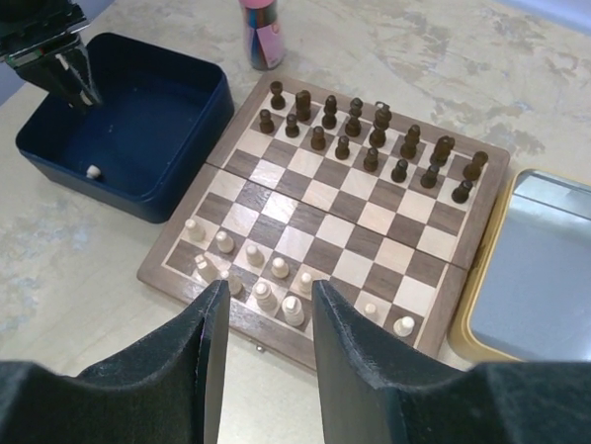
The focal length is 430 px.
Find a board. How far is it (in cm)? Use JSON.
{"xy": [379, 234], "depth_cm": 42.0}
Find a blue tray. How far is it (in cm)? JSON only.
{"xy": [145, 137], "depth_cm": 51.7}
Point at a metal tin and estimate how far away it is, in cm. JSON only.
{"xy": [573, 294], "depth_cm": 40.5}
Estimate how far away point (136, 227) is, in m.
0.475
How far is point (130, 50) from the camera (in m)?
0.520
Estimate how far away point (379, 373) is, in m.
0.071
